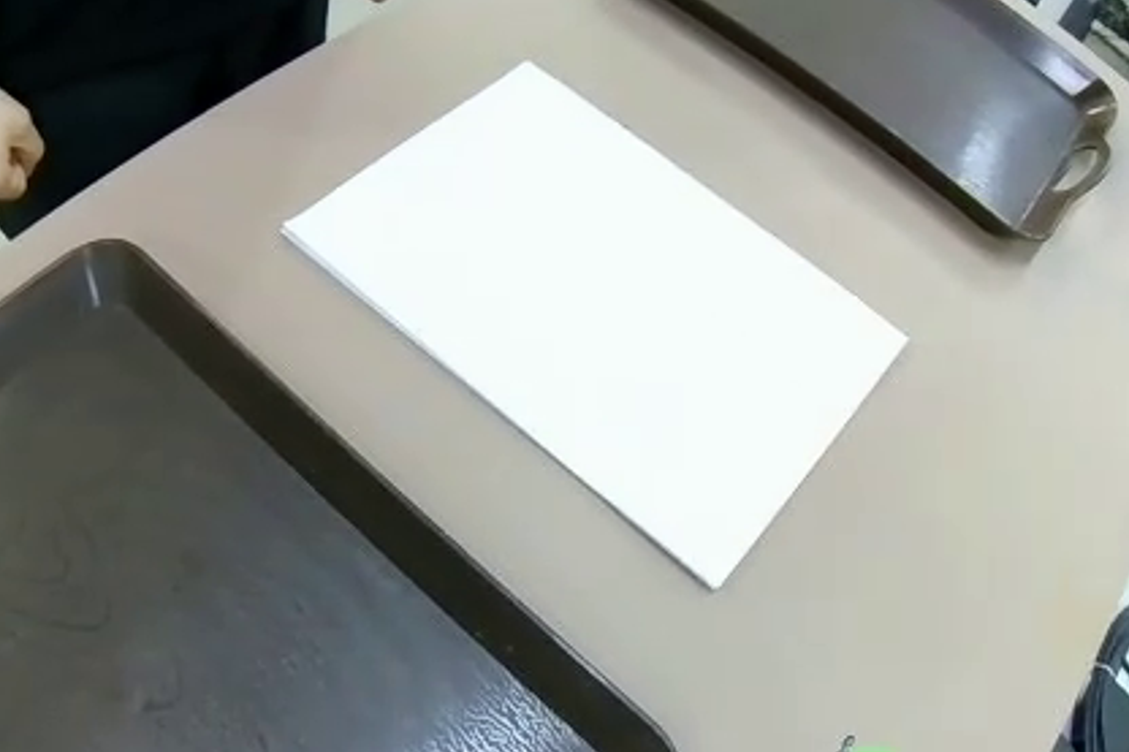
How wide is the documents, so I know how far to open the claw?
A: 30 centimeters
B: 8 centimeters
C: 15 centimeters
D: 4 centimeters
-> A
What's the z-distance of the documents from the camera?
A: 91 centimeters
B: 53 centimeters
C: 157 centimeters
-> B
